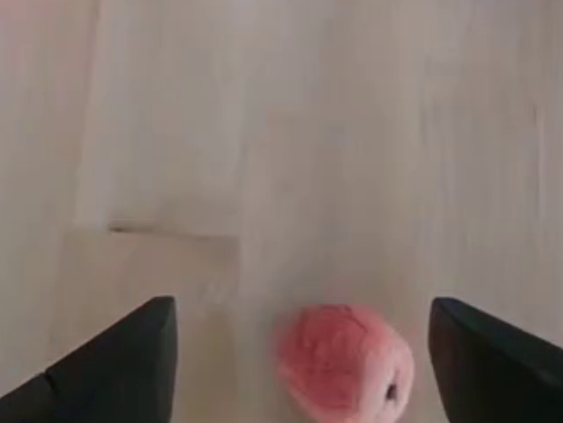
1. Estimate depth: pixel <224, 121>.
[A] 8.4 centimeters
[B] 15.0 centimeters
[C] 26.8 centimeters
B
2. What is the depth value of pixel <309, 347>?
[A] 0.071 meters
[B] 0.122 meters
B
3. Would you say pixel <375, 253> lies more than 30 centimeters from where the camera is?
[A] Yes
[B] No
B
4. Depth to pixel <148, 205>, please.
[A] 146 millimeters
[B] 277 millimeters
A
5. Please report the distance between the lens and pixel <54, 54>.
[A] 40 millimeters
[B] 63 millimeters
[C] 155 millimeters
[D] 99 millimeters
C
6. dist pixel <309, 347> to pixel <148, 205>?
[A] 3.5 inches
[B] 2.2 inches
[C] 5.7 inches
B
